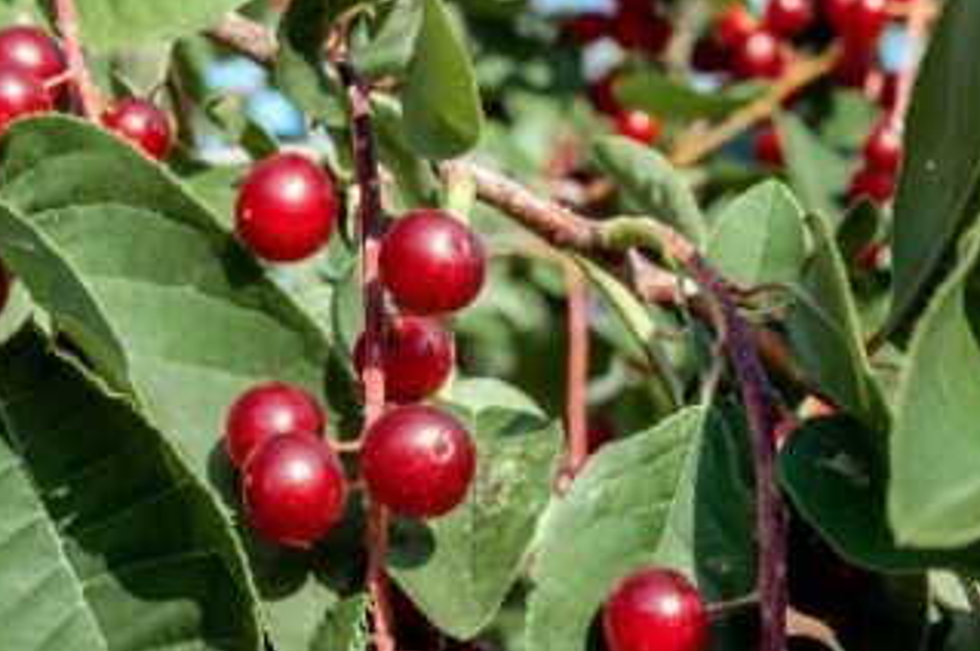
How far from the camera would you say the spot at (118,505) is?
0.280 m.
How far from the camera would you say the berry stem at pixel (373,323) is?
0.285 m.
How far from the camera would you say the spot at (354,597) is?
0.280 m.
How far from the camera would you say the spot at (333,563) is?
0.288 m.
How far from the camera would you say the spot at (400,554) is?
0.285 m.
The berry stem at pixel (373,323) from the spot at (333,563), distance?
0.020 m.
